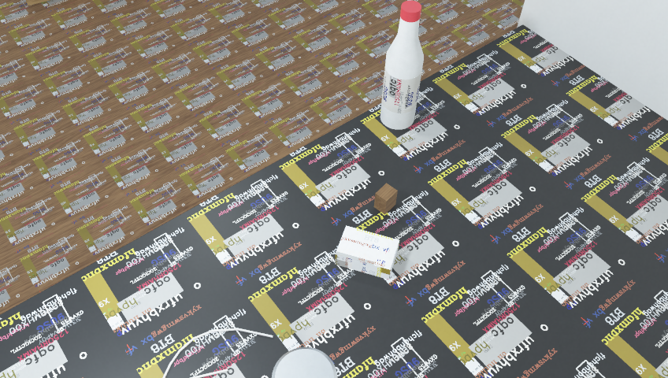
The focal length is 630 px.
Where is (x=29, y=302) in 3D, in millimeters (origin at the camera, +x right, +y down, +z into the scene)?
(-425, 158, 877)

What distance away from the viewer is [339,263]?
0.913m

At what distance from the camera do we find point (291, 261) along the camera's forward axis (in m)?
0.923

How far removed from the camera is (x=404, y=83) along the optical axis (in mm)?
1005

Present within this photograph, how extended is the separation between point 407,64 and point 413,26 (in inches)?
2.47

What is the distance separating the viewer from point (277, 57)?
2.234 meters

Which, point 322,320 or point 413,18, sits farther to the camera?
point 413,18

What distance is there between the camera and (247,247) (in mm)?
937

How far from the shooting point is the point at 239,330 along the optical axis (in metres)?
0.852

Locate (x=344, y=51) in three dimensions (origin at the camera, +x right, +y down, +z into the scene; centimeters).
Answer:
(3.8, -49.4, 225.9)

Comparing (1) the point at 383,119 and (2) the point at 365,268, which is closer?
(2) the point at 365,268

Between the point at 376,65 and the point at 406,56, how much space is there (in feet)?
4.152

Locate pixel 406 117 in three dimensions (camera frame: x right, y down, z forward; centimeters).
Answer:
(12.4, -12.1, 107.0)

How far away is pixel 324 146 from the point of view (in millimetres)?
1063

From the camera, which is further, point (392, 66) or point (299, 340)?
point (392, 66)

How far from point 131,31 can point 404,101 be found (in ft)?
5.259

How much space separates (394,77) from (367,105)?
1095 millimetres

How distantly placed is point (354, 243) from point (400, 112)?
0.268 meters

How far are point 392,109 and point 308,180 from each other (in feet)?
0.617

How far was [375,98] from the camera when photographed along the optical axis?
6.925ft

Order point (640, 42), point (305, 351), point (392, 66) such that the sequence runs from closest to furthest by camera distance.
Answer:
point (305, 351), point (392, 66), point (640, 42)

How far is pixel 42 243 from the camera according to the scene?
1742mm

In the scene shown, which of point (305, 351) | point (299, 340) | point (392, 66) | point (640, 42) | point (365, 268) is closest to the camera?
point (305, 351)
